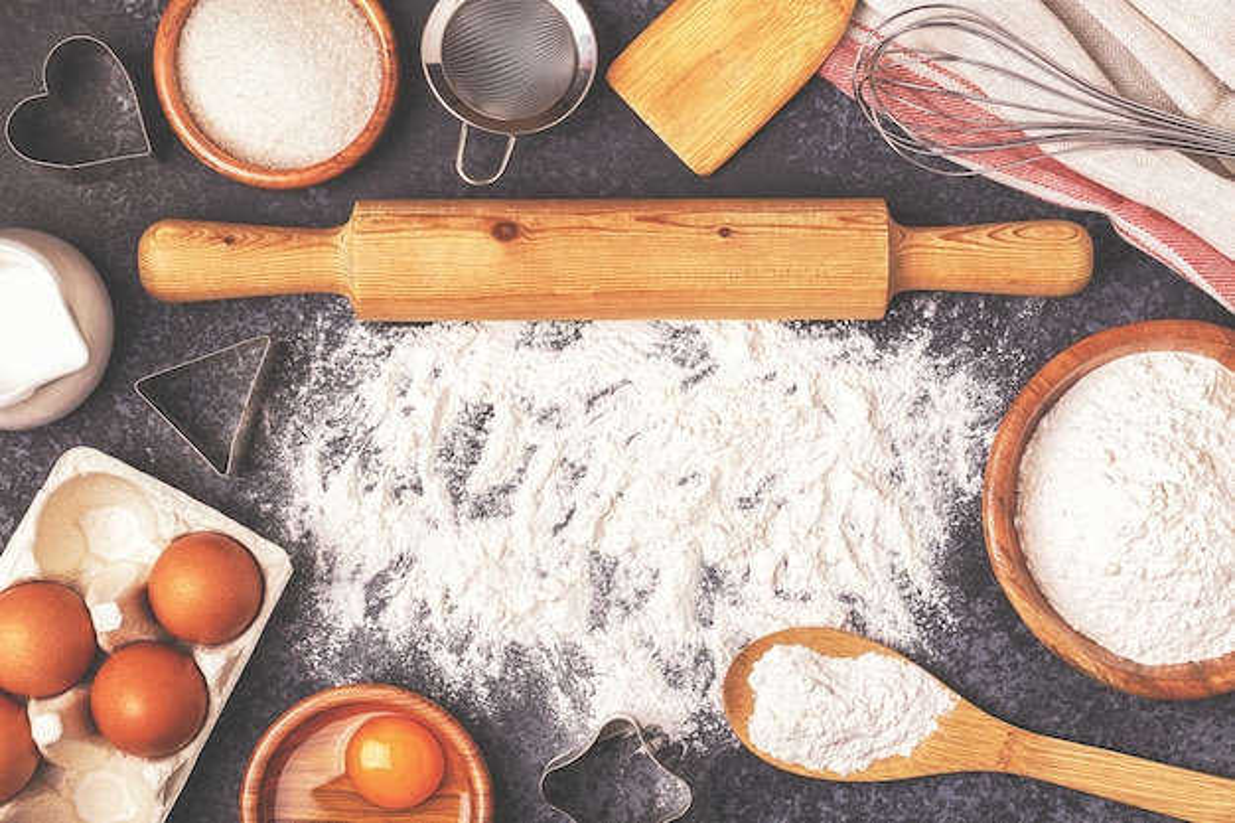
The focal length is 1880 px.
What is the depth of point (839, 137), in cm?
78.0
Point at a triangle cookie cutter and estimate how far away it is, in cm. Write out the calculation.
Pixel: (204, 399)
Edge pixels: (184, 439), (261, 336)
Span in the image = √((261 - 184)² + (439 - 336)²) = 129 px
Physical span ≈ 5.3 cm
Distance from the camera = focal length × physical span / span in the image = 1880 × 5.3 / 129 = 77.2 cm
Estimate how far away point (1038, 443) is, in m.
0.762
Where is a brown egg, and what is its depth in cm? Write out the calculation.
Pixel: (148, 699)
Edge pixels: (93, 715), (204, 683)
Span in the image = √((204 - 93)² + (715 - 683)²) = 116 px
Physical span ≈ 4.5 cm
Distance from the camera = focal length × physical span / span in the image = 1880 × 4.5 / 116 = 72.9 cm
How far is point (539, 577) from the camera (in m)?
0.778
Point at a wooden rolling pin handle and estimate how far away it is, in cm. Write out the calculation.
Pixel: (241, 261)
Edge pixels: (139, 259), (350, 265)
Span in the image = √((350 - 139)² + (265 - 259)²) = 211 px
Physical span ≈ 8.5 cm
Distance from the camera = focal length × physical span / span in the image = 1880 × 8.5 / 211 = 75.7 cm
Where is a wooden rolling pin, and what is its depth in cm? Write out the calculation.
Pixel: (612, 263)
Edge pixels: (139, 263), (1086, 255)
Span in the image = √((1086 - 139)² + (263 - 255)²) = 947 px
Physical span ≈ 37.8 cm
Distance from the camera = focal length × physical span / span in the image = 1880 × 37.8 / 947 = 75.0 cm
